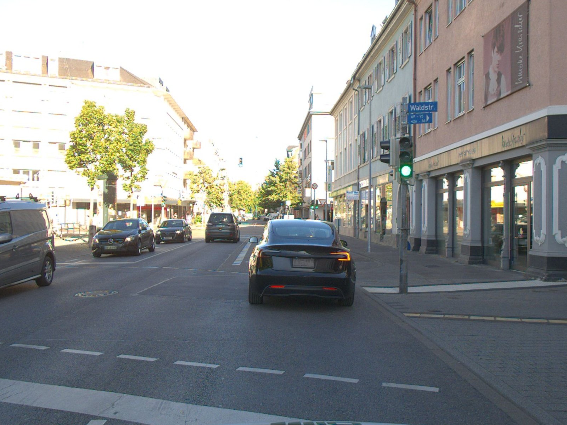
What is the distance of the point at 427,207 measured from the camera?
23.7 metres

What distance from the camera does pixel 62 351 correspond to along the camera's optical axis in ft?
21.6

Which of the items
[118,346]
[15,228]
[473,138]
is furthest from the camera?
[473,138]

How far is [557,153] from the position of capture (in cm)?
1351

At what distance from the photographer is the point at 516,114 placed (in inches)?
609

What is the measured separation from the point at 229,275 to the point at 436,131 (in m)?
11.6

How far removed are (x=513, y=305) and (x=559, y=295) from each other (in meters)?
1.79

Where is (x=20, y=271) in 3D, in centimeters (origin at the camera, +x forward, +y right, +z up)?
(1099, -504, -109)

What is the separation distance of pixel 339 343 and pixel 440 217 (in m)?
17.6

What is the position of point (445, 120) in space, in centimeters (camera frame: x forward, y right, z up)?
(2154, 610, 329)

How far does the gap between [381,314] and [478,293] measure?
132 inches

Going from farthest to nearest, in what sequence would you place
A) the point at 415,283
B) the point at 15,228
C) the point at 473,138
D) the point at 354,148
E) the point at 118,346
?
the point at 354,148, the point at 473,138, the point at 415,283, the point at 15,228, the point at 118,346

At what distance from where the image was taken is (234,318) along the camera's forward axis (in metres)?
8.85

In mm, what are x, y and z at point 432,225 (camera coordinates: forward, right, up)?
(23541, 6150, -489)

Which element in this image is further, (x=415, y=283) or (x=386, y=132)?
(x=386, y=132)

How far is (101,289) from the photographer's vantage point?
1238cm

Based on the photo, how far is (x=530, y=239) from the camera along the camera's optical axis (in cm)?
1520

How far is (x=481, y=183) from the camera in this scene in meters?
18.6

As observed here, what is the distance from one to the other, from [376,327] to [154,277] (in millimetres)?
7913

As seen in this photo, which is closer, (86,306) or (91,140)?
(86,306)

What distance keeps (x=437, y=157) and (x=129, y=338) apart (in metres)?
17.3

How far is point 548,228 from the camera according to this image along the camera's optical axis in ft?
44.8

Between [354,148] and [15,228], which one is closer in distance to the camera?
[15,228]
